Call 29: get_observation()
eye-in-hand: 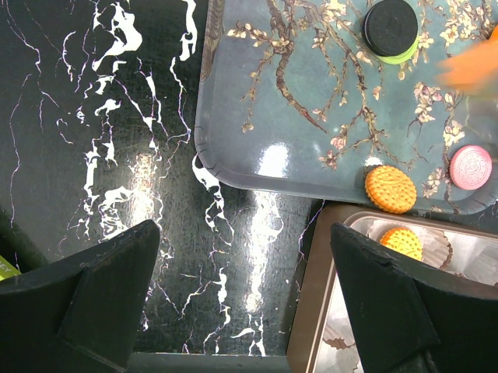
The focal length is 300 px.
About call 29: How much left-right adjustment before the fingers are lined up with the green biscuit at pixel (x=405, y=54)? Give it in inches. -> right 5.6
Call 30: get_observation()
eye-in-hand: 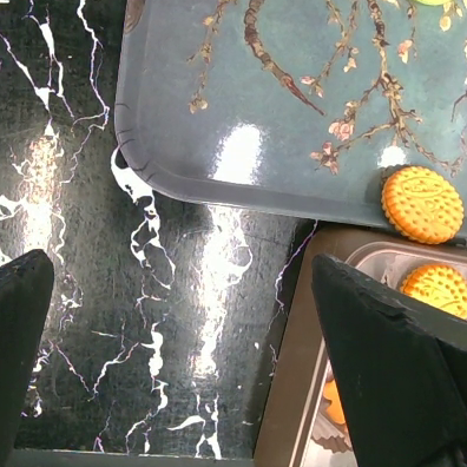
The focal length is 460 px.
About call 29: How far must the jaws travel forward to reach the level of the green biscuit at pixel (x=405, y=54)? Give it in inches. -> 7.4
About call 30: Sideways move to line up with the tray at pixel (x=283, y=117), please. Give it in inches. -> right 2.2
